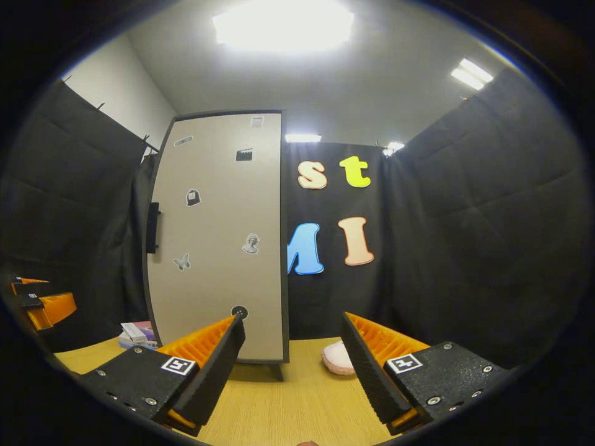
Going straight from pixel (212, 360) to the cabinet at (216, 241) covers 39.9 cm.
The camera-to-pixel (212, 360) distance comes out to 8.1 cm.
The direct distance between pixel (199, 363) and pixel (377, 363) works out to 10.0 cm.
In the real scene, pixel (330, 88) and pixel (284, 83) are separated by 56.3 cm, point to point.
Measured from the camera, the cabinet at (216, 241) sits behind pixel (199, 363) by 37.4 cm.
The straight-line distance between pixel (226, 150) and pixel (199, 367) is 54.9 cm.
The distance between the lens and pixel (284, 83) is 185.5 cm.
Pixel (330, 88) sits 190.3 cm from the camera.
